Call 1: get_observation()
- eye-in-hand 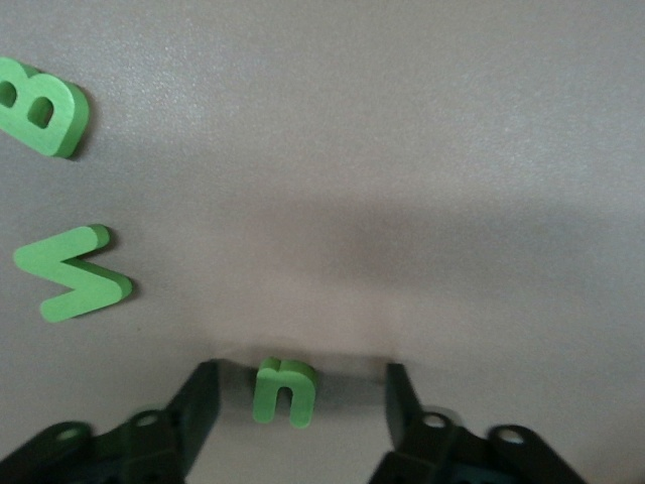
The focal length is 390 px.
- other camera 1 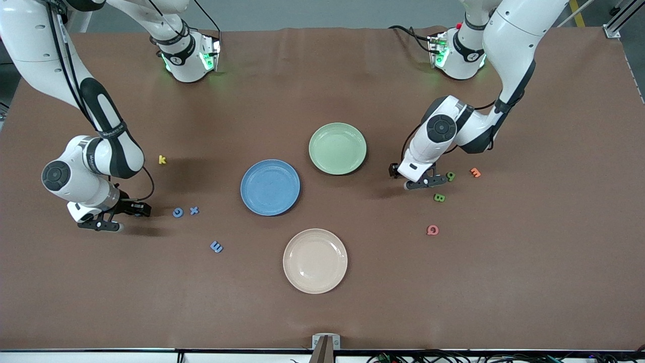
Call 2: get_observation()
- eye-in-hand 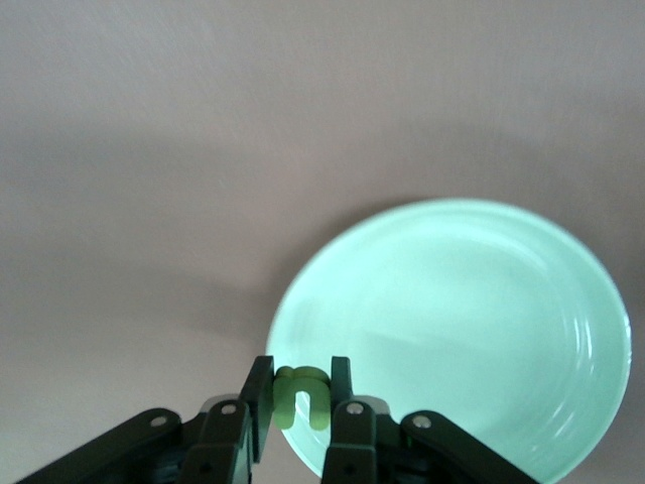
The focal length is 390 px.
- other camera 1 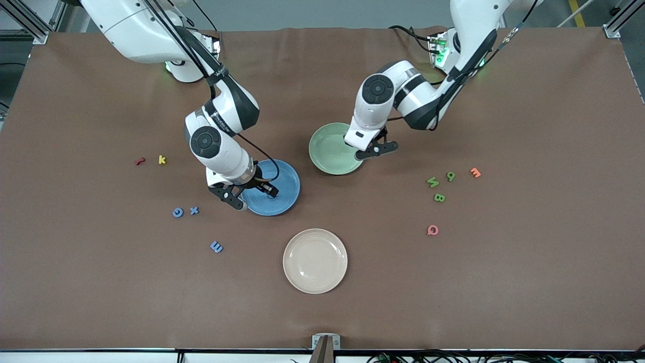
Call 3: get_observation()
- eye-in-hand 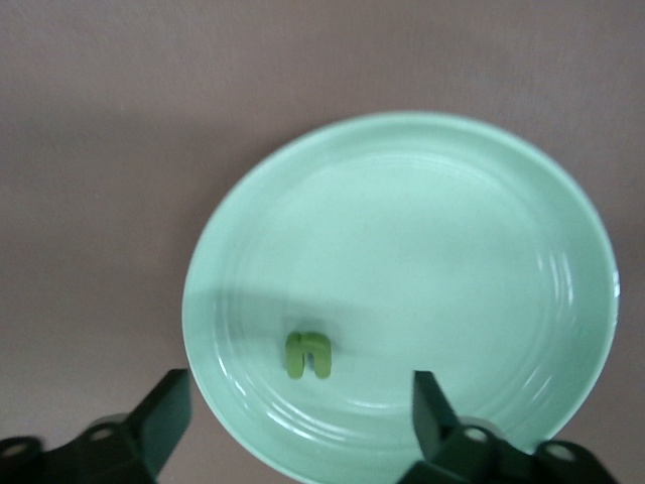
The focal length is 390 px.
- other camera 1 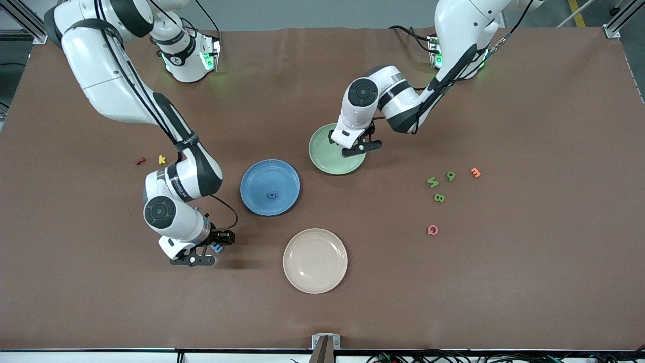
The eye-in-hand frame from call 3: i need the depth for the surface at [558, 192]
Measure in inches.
roughly 6.3 inches
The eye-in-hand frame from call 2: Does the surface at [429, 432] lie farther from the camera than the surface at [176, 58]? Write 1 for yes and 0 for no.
0
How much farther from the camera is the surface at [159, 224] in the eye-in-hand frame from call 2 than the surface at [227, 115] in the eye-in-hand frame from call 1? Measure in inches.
3.7 inches
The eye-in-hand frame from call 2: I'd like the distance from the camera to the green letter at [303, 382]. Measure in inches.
roughly 5.9 inches
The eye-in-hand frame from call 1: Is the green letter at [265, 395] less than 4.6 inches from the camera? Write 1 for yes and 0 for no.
0
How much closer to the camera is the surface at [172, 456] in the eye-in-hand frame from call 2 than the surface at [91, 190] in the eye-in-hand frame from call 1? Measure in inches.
1.4 inches
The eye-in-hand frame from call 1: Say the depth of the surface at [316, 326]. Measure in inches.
roughly 6.0 inches
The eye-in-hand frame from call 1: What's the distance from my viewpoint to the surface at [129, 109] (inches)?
roughly 5.3 inches
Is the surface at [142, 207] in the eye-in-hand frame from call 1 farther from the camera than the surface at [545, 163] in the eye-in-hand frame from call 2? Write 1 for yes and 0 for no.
0
